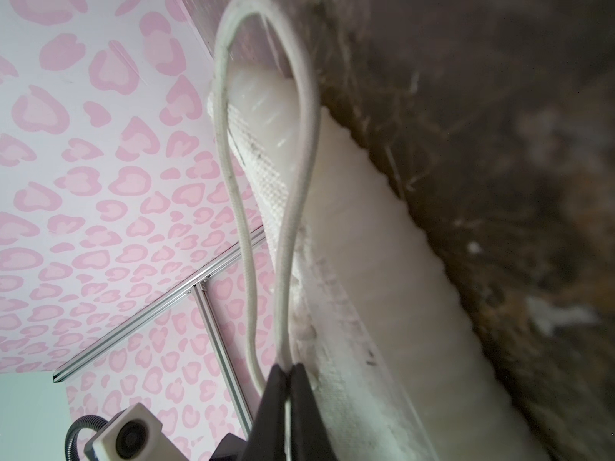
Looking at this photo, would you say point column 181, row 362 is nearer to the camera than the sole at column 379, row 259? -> no
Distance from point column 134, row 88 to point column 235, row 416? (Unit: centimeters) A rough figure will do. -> 74
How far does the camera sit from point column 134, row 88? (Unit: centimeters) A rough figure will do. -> 36
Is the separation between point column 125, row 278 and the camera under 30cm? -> no
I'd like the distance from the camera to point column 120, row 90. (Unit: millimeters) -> 347
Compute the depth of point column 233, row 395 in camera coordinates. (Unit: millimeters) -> 670
